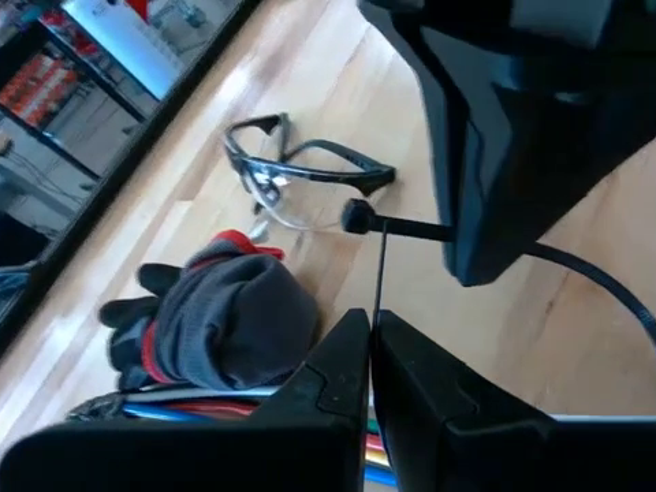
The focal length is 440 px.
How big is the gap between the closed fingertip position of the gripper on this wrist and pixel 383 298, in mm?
94

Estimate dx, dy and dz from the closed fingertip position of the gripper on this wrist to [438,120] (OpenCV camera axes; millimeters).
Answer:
(22, -57, 23)

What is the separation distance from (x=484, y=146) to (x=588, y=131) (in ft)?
0.08

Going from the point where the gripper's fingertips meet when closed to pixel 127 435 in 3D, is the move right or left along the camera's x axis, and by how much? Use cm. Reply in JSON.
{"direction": "left", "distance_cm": 2.6}

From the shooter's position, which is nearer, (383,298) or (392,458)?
(392,458)

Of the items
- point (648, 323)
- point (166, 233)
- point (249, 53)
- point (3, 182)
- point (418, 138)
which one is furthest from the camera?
point (3, 182)

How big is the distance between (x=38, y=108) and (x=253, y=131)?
268.5 cm

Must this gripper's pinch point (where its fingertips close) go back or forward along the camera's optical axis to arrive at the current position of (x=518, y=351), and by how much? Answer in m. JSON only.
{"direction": "forward", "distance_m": 0.047}

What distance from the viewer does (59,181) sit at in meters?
2.60

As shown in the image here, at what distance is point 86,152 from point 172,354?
3.14 m

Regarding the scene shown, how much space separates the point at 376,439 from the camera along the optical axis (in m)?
0.17

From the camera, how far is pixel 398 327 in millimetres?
93

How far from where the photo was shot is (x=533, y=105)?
0.09 metres

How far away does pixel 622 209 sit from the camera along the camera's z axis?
0.540 ft

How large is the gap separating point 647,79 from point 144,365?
0.661 feet

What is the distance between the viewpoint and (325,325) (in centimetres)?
21.2

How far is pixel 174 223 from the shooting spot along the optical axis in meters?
0.36

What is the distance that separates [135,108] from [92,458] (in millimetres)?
3238

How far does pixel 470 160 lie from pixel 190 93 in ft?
1.54

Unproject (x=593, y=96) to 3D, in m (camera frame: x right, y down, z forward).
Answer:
(0.052, -0.029, 0.085)

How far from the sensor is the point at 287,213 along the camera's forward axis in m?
0.28

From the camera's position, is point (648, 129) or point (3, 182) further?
point (3, 182)

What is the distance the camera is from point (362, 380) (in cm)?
6.9

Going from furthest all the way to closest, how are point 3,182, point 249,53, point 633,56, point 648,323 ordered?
point 3,182 > point 249,53 > point 648,323 > point 633,56

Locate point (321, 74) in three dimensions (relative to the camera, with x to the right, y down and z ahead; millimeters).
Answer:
(-5, -141, 364)

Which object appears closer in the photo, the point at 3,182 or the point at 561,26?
the point at 561,26

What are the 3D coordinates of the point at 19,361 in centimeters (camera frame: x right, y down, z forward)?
(-26.2, 9.8, 37.3)
